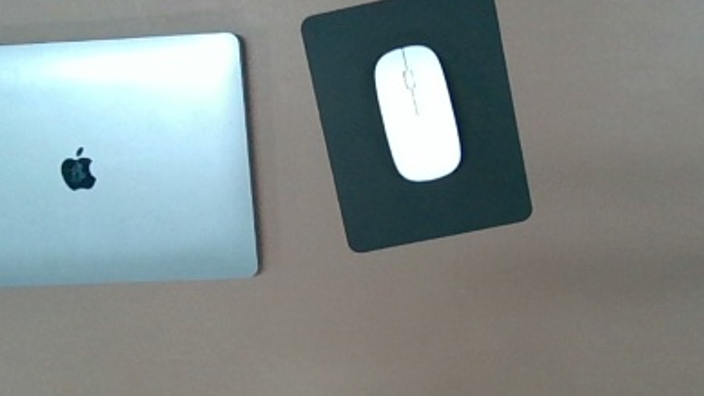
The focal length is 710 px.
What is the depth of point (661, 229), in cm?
61.6
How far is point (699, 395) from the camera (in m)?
0.64
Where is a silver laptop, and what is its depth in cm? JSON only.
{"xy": [88, 160], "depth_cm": 60.9}
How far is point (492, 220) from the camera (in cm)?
61.8
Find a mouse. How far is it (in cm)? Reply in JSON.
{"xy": [414, 97], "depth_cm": 58.4}
